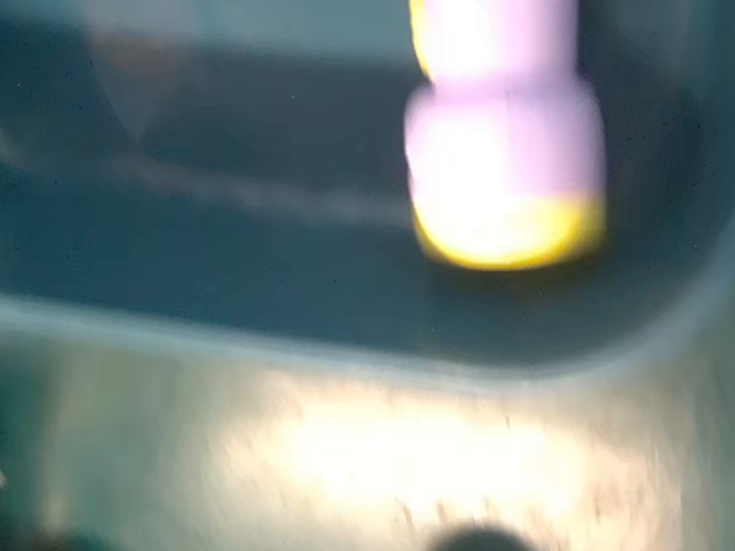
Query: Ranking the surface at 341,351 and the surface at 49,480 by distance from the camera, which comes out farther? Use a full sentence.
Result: Between the surface at 341,351 and the surface at 49,480, the more distant from the lens is the surface at 49,480.
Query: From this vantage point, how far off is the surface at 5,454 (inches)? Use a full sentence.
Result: Looking through the camera, the surface at 5,454 is about 11.0 inches away.
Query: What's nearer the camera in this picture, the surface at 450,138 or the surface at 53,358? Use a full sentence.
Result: Of the surface at 53,358 and the surface at 450,138, the one nearer the lens is the surface at 450,138.
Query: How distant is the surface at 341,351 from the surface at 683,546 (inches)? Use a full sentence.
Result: The distance separating the surface at 683,546 and the surface at 341,351 is roughly 5.1 inches.
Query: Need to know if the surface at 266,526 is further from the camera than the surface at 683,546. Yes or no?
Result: Yes
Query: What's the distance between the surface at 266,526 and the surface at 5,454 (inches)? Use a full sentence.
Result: The real-world distance between the surface at 266,526 and the surface at 5,454 is approximately 4.0 inches.
